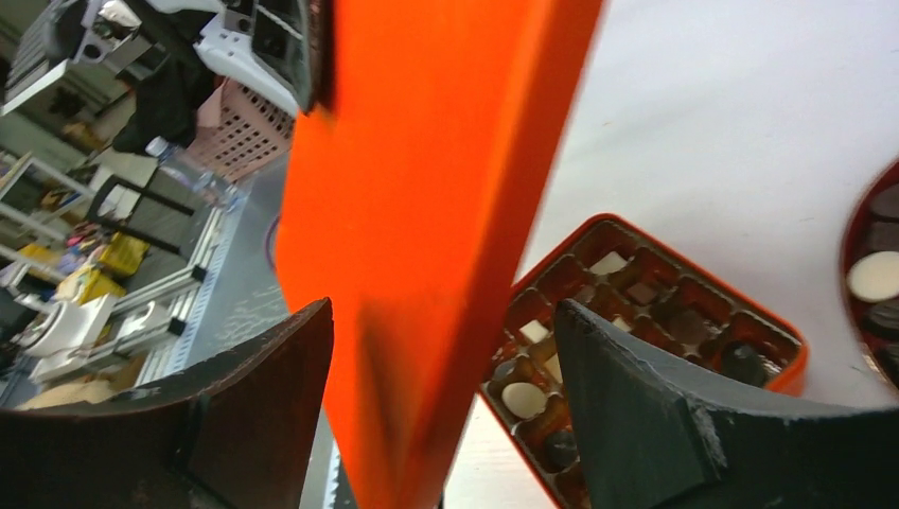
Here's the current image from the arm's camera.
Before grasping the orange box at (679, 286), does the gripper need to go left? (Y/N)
N
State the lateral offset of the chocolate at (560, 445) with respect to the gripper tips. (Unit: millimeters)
right 83
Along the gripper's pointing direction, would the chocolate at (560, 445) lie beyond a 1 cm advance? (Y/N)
Y
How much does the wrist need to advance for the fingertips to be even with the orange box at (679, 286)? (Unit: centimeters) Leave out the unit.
11.3
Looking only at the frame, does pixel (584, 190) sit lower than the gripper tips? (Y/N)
N
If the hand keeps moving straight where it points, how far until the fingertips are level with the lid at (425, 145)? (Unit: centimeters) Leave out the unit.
1.2
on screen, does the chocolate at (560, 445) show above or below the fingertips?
below
